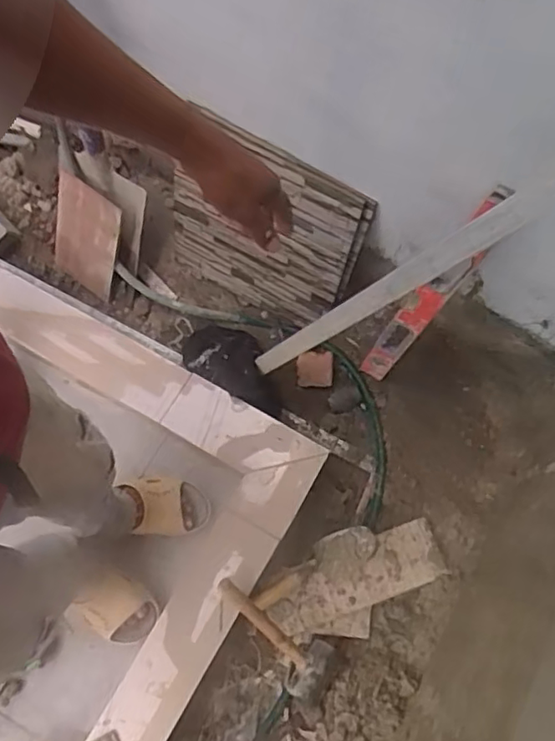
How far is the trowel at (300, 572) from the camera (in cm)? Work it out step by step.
Opposite edges: (252, 598), (374, 533)
Physical size ~ 27.4 cm
Size in pixels = sqrt((374 - 252)**2 + (598 - 533)**2) = 138 px
Focal length ~ 610 px
Distance = focal length * physical size / size in pixels = 610 * 27.4 / 138 = 121.1 cm
